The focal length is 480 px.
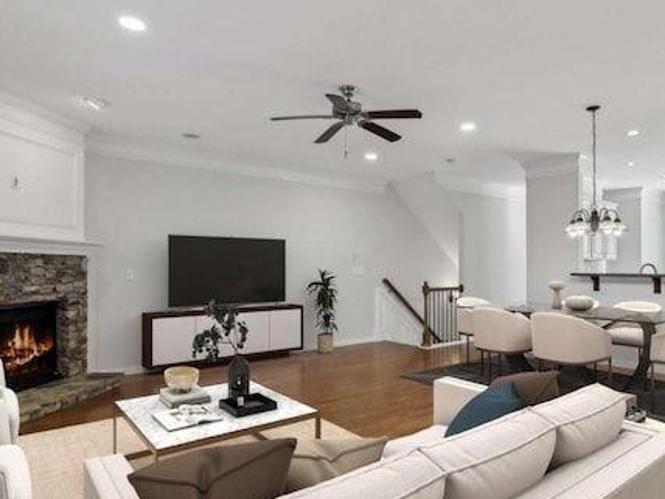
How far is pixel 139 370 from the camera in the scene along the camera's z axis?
5761 mm

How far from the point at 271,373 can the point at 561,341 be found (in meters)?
3.17

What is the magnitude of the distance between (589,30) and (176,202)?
4.89m

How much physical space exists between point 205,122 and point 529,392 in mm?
4089

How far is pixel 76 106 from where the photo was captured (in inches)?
178

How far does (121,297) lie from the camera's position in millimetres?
5730

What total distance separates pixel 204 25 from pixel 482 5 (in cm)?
158

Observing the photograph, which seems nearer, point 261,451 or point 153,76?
point 261,451

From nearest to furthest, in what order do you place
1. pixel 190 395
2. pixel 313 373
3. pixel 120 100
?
pixel 190 395
pixel 120 100
pixel 313 373

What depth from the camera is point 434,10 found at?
8.44ft

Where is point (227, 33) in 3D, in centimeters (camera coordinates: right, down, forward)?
(-61, -129, 298)

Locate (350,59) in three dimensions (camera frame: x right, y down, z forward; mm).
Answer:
(132, -1267, 3240)

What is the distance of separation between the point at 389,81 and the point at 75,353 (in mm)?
4061

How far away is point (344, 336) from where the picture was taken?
7279 millimetres

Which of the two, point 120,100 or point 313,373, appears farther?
point 313,373

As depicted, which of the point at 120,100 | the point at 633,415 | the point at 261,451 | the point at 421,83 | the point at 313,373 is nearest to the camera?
the point at 261,451

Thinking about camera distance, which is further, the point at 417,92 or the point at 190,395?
the point at 417,92

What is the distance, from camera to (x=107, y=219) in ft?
18.7

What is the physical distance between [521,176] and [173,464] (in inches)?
277

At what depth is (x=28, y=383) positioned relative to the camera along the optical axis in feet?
15.6

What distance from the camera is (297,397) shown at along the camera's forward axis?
4.48 meters

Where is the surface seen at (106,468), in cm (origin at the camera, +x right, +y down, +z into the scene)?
(-64, 63, 143)

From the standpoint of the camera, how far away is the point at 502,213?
8135 mm
